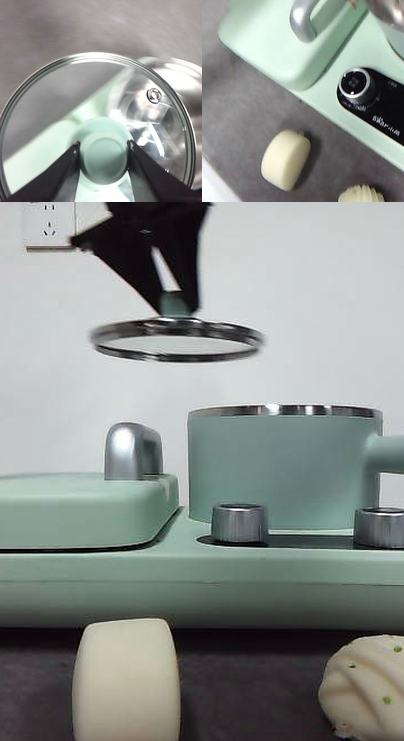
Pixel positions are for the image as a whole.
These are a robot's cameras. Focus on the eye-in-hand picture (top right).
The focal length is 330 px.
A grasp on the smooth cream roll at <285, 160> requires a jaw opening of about 47 mm.
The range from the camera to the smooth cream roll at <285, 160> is 368 mm.
